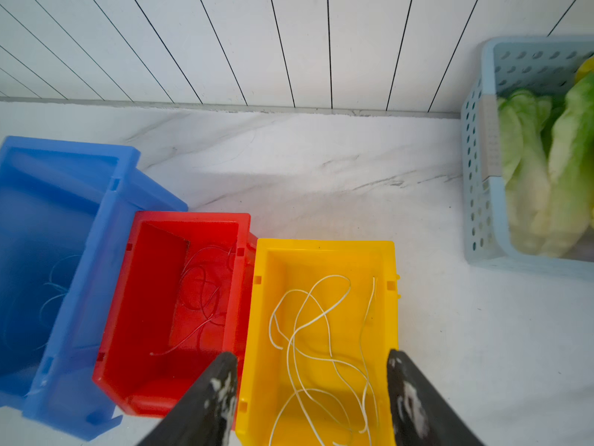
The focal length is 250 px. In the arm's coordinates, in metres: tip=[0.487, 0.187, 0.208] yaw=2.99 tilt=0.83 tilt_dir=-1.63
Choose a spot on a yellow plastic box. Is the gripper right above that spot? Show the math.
Yellow plastic box: pixel (352, 259)
Spot straight below the gripper: (329, 339)
Offset right in the image ≈ 0.025 m
Offset up in the image ≈ 0.069 m
Image right, in the arm's axes = (cos(yaw), sin(yaw)) = (cos(2.99), sin(2.99)) = (-0.989, 0.151)
Image up, in the arm's axes = (-sin(yaw), cos(yaw)) = (-0.151, -0.989)
Move = offset right × image right + offset up × image up = 0.025 × (-0.989, 0.151) + 0.069 × (-0.151, -0.989) = (-0.035, -0.064) m
Goal = tip + move = (0.487, 0.187) + (-0.035, -0.064) = (0.452, 0.123) m
Length of the move = √((-0.035)² + (-0.064)²) = 0.073 m
Lined up (within 0.02 m)? 0.073 ≥ 0.02, so no
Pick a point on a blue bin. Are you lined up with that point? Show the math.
Blue bin: pixel (58, 200)
Spot straight below the gripper: (329, 339)
Offset right in the image ≈ -0.318 m
Offset up in the image ≈ 0.142 m
Image right, in the arm's axes = (cos(yaw), sin(yaw)) = (cos(2.99), sin(2.99)) = (-0.989, 0.151)
Image up, in the arm's axes = (-sin(yaw), cos(yaw)) = (-0.151, -0.989)
Move = offset right × image right + offset up × image up = -0.318 × (-0.989, 0.151) + 0.142 × (-0.151, -0.989) = (0.293, -0.188) m
Goal = tip + move = (0.487, 0.187) + (0.293, -0.188) = (0.780, -0.001) m
Length of the move = √(0.293² + (-0.188)²) = 0.348 m
Lined up (within 0.02 m)? 0.348 ≥ 0.02, so no
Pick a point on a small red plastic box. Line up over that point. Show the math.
Small red plastic box: pixel (189, 259)
Spot straight below the gripper: (329, 339)
Offset right in the image ≈ -0.172 m
Offset up in the image ≈ 0.084 m
Image right, in the arm's axes = (cos(yaw), sin(yaw)) = (cos(2.99), sin(2.99)) = (-0.989, 0.151)
Image up, in the arm's axes = (-sin(yaw), cos(yaw)) = (-0.151, -0.989)
Move = offset right × image right + offset up × image up = -0.172 × (-0.989, 0.151) + 0.084 × (-0.151, -0.989) = (0.157, -0.109) m
Goal = tip + move = (0.487, 0.187) + (0.157, -0.109) = (0.644, 0.078) m
Length of the move = √(0.157² + (-0.109)²) = 0.191 m
Lined up before the move (within 0.02 m)? 0.191 ≥ 0.02, so no
